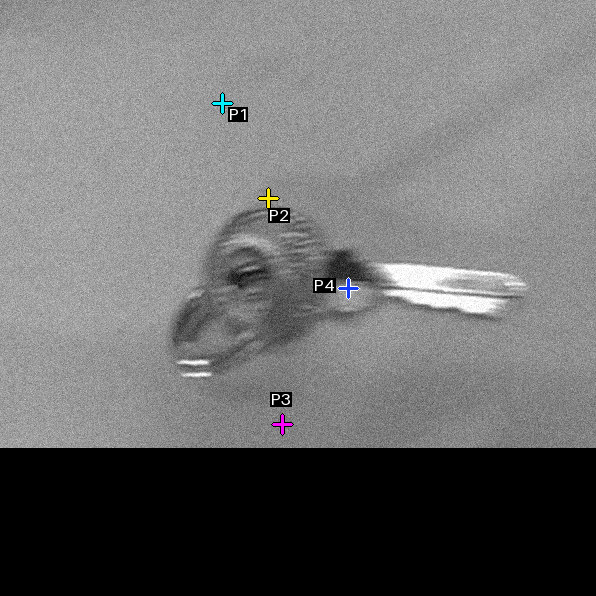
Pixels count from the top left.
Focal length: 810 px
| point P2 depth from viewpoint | 9.1 cm |
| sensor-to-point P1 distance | 8.9 cm |
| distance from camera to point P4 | 9.2 cm |
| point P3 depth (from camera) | 9.4 cm |
